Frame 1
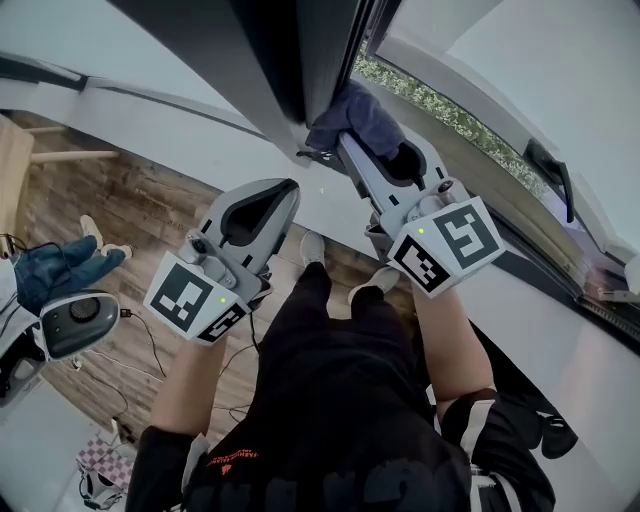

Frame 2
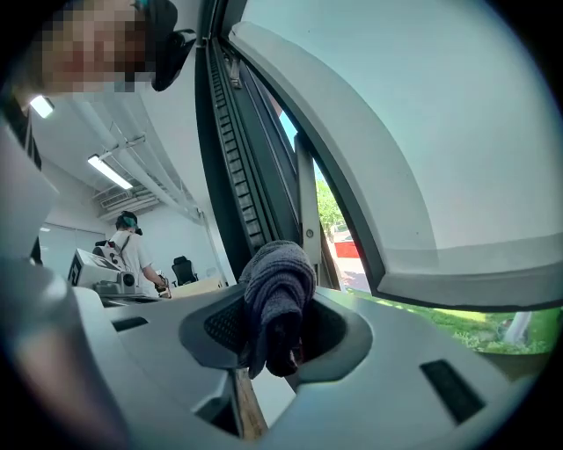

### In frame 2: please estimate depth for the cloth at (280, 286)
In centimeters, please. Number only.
7.4

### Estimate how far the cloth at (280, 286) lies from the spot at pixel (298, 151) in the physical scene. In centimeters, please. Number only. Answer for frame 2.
18.7

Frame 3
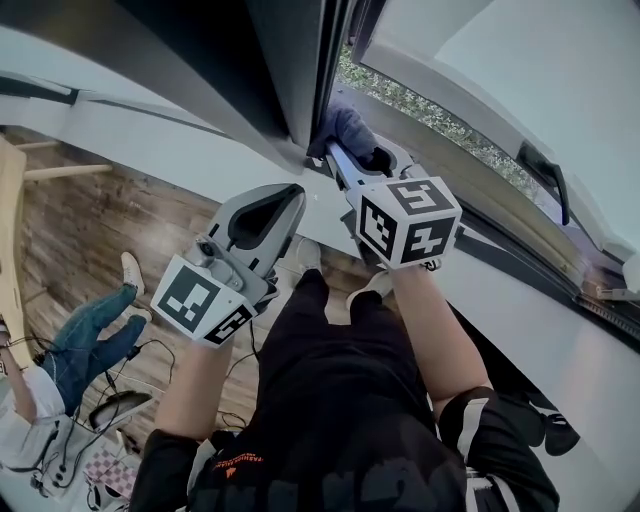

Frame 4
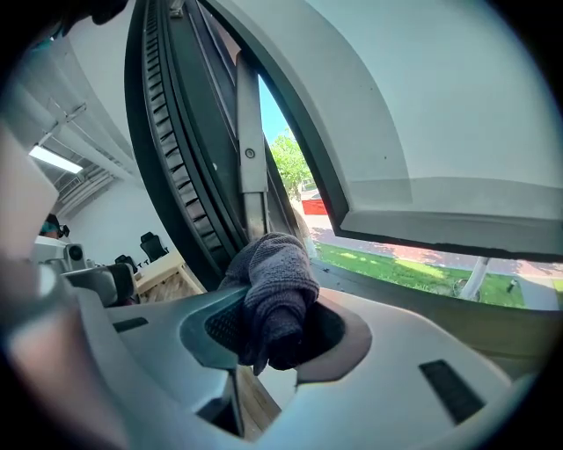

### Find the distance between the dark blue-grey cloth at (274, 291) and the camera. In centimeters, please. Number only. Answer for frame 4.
7.6

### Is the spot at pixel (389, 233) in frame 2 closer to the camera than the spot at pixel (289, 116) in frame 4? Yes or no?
No

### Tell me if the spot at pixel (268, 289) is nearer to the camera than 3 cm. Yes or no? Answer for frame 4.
No

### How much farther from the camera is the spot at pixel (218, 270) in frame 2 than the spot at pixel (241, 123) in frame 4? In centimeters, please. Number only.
340.6

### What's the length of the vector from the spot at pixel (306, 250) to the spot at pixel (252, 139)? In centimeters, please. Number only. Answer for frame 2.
16.1

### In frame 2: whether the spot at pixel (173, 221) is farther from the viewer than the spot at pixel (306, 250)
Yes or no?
Yes

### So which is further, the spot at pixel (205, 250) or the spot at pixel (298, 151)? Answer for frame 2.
spot at pixel (205, 250)

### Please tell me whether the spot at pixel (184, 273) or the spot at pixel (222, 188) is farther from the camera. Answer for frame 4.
spot at pixel (184, 273)

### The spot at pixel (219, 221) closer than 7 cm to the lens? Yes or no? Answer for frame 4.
No

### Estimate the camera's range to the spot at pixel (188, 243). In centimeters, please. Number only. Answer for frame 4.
10.5

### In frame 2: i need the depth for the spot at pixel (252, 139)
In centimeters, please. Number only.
15.6

